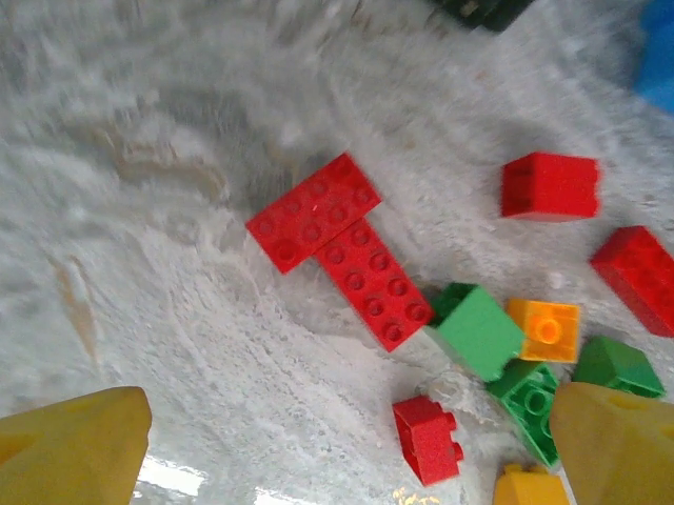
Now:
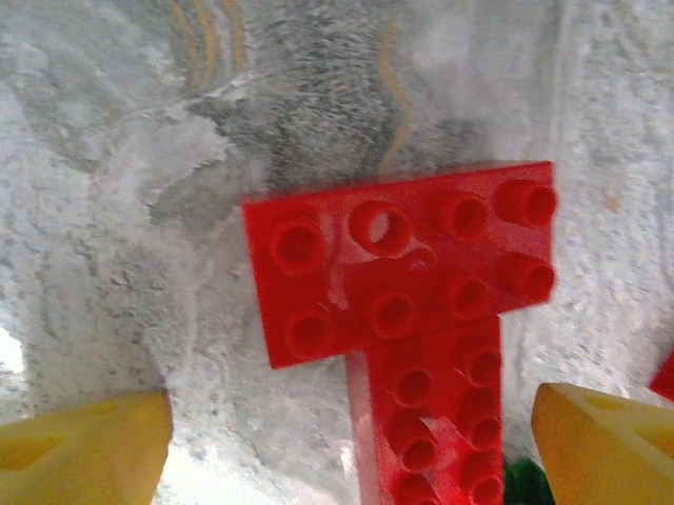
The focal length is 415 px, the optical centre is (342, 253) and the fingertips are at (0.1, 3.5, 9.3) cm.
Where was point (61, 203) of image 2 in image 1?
[190, 260]
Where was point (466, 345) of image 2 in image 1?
[354, 233]
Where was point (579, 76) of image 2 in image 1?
[355, 108]
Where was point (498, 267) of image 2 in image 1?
[348, 198]
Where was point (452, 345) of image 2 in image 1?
[349, 236]
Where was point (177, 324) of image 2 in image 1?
[249, 286]
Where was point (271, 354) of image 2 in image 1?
[279, 269]
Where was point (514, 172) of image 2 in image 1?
[330, 164]
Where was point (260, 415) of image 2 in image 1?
[300, 311]
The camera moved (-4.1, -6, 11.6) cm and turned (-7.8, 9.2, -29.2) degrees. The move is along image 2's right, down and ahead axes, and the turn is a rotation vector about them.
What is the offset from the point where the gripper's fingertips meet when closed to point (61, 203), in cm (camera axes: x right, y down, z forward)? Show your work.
In image 1: (190, 260)
Lens distortion: small
With the camera's turn undone = (190, 260) rotated by (7.8, -9.2, 29.2) degrees = (141, 104)
Shift in y = 104 - 203 = -99 px
Pixels from centre = 104 - 253 = -149 px
Depth = (focal length * move down - pixels from centre * move ahead) / shift = (415 * (-6) - (-149) * 11.6) / (-99) = (-2490 - (-1728.4)) / (-99) = -761.6 / (-99) = 7.7 cm
Right of the camera = (x - centre x) * depth / focal length = (61 - 342) * 7.7 / 415 = -5.2 cm
Down from the camera = (y - centre y) * depth / focal length = (203 - 253) * 7.7 / 415 = -0.9 cm
From the fingertips = (right, down, depth) - fingertips = (-5.2, -0.9, 7.7) - (0.1, 3.5, 9.3) = (-5.3, -4.4, -1.6) cm
Between the fingers? no
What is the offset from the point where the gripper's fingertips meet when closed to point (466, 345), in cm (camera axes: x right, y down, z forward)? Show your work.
In image 1: (354, 233)
Lens distortion: small
With the camera's turn undone = (354, 233) rotated by (7.8, -9.2, 29.2) degrees = (312, 169)
Shift in y = 169 - 345 = -176 px
Pixels from centre = 169 - 253 = -84 px
Depth = (focal length * move down - pixels from centre * move ahead) / shift = (415 * (-6) - (-84) * 11.6) / (-176) = (-2490 - (-974.4)) / (-176) = -1515.6 / (-176) = 8.6 cm
Right of the camera = (x - centre x) * depth / focal length = (466 - 342) * 8.6 / 415 = 2.6 cm
Down from the camera = (y - centre y) * depth / focal length = (345 - 253) * 8.6 / 415 = 1.9 cm
From the fingertips = (right, down, depth) - fingertips = (2.6, 1.9, 8.6) - (0.1, 3.5, 9.3) = (2.5, -1.6, -0.7) cm
Between the fingers? maybe
